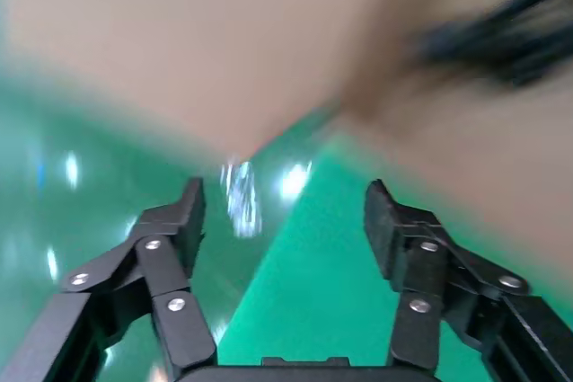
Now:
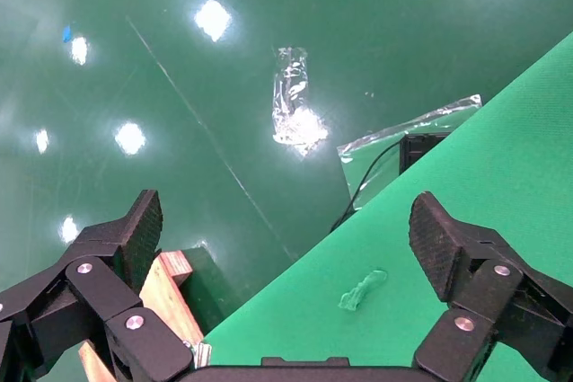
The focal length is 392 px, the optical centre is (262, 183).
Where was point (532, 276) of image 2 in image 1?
on the gripper
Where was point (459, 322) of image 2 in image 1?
on the gripper
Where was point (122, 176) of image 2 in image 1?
hidden
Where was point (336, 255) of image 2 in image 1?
hidden
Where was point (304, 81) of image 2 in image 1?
hidden
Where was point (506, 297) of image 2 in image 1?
on the gripper
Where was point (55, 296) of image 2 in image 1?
on the gripper
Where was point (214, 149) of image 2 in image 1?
hidden
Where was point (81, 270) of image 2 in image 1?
on the gripper
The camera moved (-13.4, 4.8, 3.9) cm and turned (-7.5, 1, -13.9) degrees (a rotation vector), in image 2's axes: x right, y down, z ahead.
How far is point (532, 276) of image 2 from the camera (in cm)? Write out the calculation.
Match in image 1: it moves with the camera, so can't triangulate
Depth ≈ 10.5 cm
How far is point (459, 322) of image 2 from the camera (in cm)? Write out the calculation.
Match in image 1: it moves with the camera, so can't triangulate
Depth ≈ 8.5 cm
